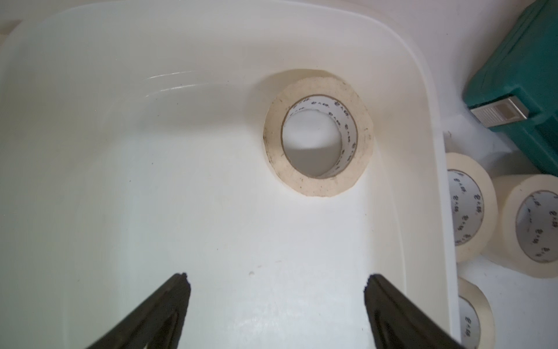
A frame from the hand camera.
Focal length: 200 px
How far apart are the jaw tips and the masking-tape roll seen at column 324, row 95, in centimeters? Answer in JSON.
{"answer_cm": 17.0}

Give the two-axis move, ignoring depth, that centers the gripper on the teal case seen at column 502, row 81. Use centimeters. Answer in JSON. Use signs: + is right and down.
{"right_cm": 25.4, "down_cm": -7.5}

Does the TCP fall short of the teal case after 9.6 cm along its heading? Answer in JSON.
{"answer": true}

